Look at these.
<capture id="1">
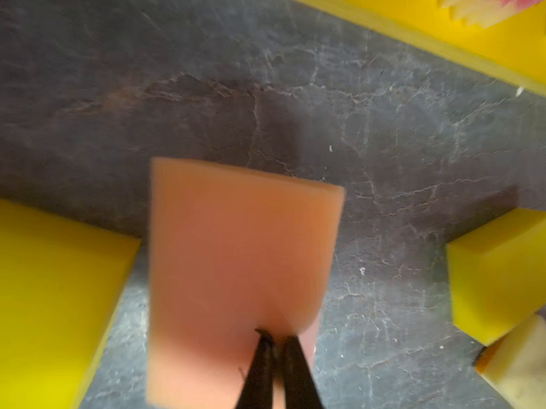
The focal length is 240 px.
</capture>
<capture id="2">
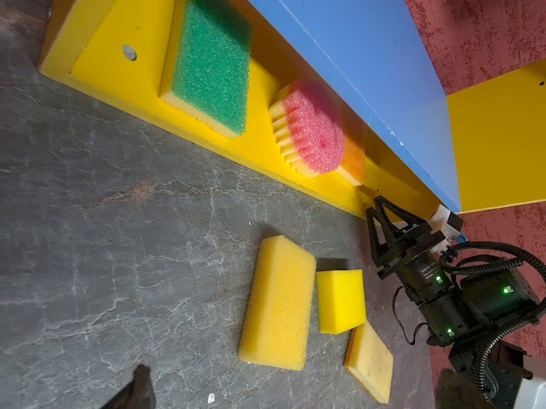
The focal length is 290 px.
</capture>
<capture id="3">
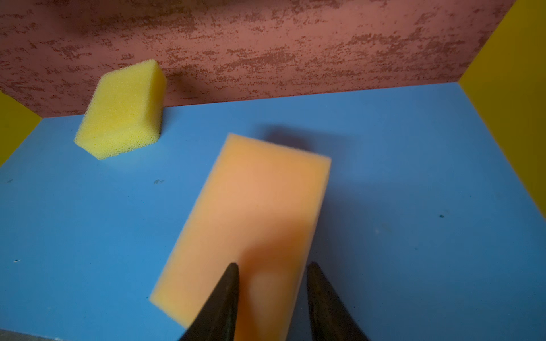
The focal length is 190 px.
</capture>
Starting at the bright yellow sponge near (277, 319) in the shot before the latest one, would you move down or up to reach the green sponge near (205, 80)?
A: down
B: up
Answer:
B: up
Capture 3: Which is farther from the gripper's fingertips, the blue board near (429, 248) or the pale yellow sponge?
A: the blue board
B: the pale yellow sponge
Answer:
B: the pale yellow sponge
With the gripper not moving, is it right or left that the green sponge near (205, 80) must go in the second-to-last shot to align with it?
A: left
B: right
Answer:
B: right
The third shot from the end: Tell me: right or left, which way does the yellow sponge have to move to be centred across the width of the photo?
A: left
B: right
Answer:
A: left
